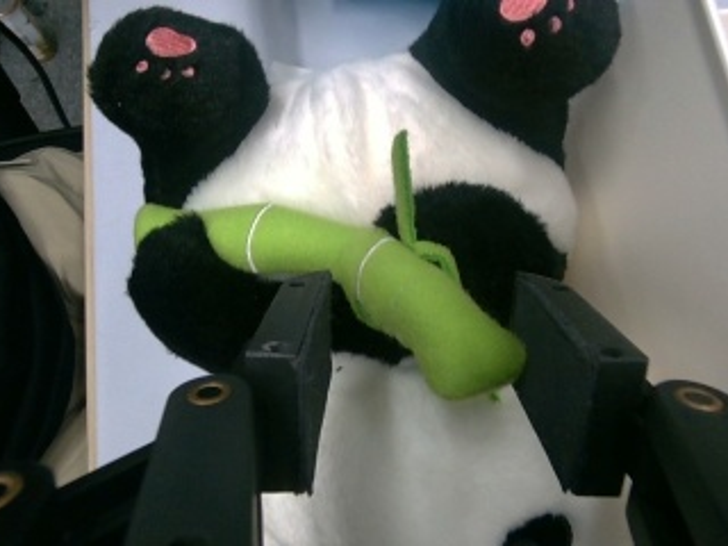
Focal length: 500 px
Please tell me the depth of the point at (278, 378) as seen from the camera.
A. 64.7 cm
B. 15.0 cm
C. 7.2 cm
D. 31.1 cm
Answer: C
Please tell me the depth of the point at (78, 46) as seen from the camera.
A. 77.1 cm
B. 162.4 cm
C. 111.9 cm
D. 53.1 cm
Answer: C
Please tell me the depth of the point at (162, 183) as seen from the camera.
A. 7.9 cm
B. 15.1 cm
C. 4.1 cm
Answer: B
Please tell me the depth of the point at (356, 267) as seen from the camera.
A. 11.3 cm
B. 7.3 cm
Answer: A
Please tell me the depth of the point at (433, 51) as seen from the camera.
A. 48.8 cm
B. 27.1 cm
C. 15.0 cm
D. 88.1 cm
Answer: C
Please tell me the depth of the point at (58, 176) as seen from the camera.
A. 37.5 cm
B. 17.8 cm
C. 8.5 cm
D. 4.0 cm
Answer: A
